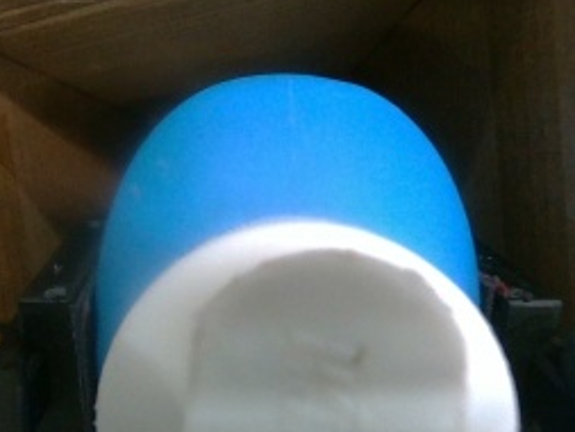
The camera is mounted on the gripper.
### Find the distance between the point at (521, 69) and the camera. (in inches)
3.4 in.

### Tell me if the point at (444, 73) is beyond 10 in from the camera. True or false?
false

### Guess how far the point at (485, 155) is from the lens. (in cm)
I'd say 10.1 cm.

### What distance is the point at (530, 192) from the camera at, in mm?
The camera is 89 mm from the point at (530, 192).

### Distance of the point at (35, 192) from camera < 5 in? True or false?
true

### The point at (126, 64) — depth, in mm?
Depth: 109 mm.

